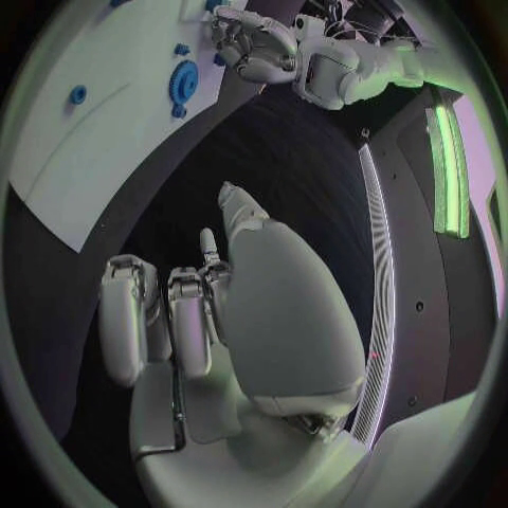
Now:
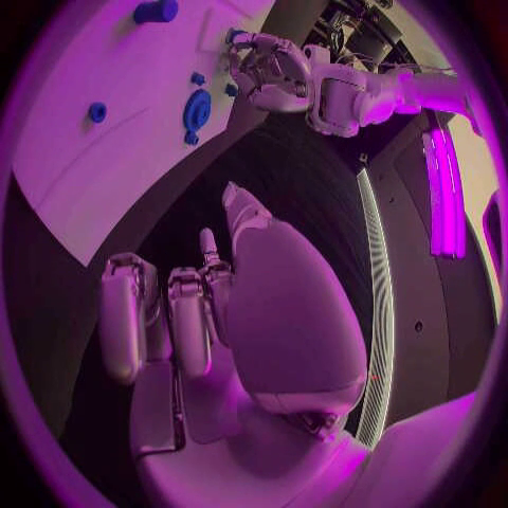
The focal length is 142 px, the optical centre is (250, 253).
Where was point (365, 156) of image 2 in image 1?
[367, 131]
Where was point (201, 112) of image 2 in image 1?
[188, 84]
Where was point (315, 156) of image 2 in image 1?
[315, 129]
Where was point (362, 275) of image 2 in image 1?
[363, 249]
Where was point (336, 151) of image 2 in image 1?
[336, 126]
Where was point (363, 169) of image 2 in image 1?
[365, 145]
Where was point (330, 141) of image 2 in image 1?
[329, 115]
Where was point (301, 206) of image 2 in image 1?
[299, 180]
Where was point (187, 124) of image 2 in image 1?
[174, 97]
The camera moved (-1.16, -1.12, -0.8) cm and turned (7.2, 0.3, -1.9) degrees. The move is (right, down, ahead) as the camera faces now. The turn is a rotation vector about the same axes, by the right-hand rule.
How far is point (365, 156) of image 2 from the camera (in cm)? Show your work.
Match in image 1: (367, 131)
Lens distortion: too large to triangulate
Estimated depth ≈ 185.1 cm
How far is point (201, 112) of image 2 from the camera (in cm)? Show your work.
Match in image 1: (188, 84)
Lens distortion: too large to triangulate
Estimated depth ≈ 18.0 cm
